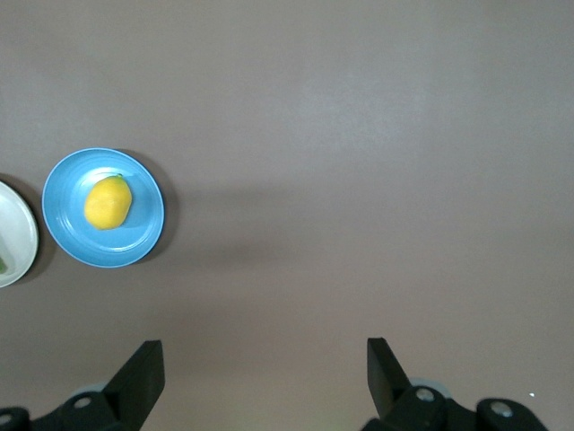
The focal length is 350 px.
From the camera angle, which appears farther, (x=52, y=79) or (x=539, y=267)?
(x=539, y=267)

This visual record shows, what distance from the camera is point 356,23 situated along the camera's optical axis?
527 millimetres

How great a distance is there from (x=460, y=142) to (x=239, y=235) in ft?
1.294

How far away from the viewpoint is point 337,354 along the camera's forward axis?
2.066 feet

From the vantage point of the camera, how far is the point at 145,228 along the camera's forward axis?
1.899ft

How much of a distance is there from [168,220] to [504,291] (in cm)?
59.7

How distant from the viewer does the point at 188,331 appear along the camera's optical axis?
24.59 inches

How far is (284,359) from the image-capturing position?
63.3 centimetres

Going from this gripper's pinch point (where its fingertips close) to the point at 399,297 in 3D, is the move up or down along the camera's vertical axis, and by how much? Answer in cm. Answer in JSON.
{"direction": "down", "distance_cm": 8.2}

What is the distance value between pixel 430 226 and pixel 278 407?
43.5 centimetres

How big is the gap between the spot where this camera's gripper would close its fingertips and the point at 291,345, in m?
0.495

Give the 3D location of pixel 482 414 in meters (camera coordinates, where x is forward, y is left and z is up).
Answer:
(0.095, -0.054, -0.054)

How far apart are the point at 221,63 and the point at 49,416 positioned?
1.739ft

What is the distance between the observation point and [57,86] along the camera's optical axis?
54.9 centimetres

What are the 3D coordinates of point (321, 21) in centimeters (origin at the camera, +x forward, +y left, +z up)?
(52.7, -5.0, 29.9)

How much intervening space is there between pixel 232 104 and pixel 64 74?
27.1cm

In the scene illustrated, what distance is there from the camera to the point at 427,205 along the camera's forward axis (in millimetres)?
578

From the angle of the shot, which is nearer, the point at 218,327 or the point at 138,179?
the point at 138,179

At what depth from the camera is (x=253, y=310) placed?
0.616 meters

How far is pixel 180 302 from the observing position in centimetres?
61.4

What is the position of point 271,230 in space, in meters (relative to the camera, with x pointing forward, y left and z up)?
(0.588, 0.030, -0.023)

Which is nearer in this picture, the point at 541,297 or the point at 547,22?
the point at 547,22

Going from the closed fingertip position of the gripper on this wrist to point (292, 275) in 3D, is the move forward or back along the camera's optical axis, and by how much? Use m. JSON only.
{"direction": "forward", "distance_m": 0.439}

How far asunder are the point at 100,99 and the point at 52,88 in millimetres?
77

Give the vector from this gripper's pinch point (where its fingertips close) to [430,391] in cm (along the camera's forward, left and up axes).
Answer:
(-6.0, -5.4, 0.7)
